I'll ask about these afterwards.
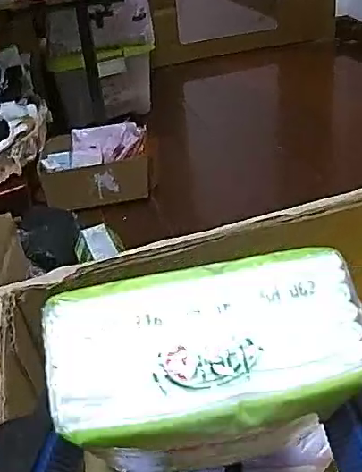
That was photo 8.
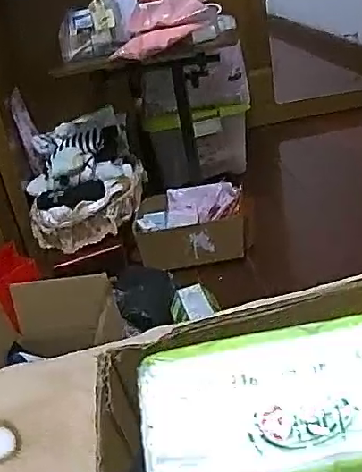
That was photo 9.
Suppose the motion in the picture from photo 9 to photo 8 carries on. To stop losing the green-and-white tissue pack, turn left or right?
Left.
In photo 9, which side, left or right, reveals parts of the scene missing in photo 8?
Left.
